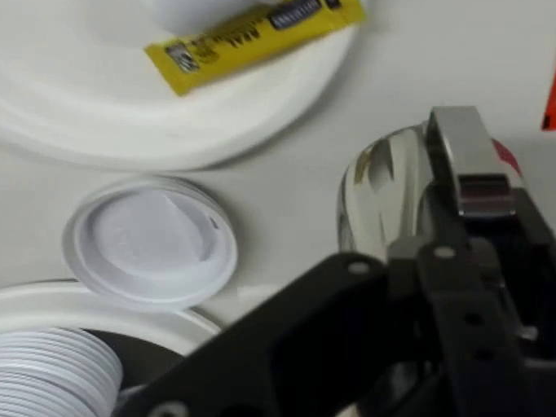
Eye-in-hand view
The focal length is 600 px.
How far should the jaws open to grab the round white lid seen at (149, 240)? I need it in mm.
96 millimeters
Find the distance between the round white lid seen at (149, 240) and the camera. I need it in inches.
13.8 inches
